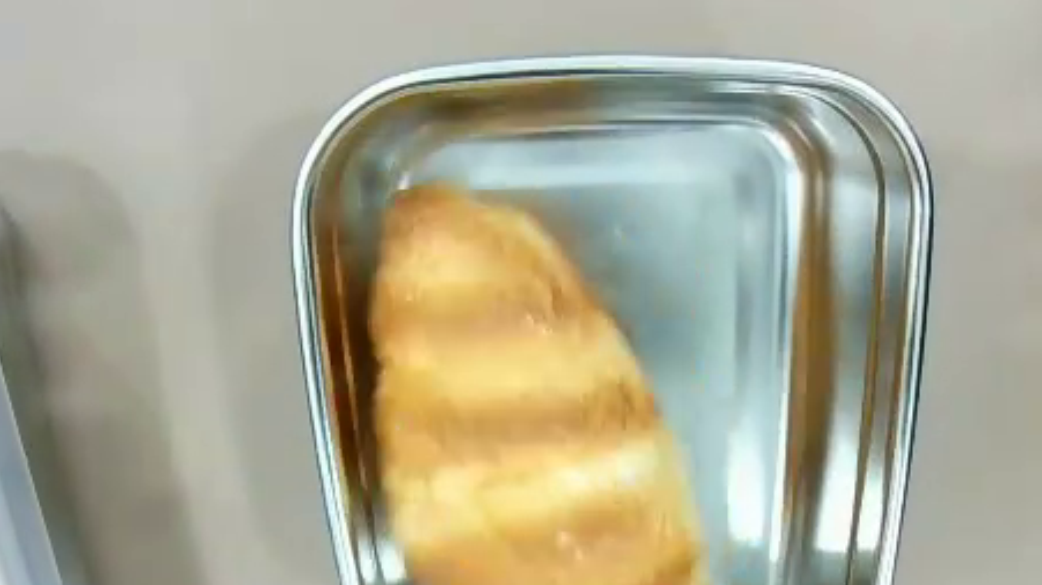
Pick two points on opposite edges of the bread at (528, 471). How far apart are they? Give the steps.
Real size: about 6.2 cm
Endpoints: (388, 535), (659, 412)
Size in pixels = sqrt((659 - 388)^2 + (535 - 412)^2) = 298 px
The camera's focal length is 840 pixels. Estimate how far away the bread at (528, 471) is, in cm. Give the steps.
Distance = focal length * real size / size in pixels = 840 * 6.2 / 298 = 17.5 cm
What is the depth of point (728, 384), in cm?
22.7
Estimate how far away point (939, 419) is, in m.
0.24
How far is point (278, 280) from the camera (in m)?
0.21
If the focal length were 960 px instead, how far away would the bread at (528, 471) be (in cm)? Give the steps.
Distance = focal length * real size / size in pixels = 960 * 6.2 / 298 = 20.0 cm
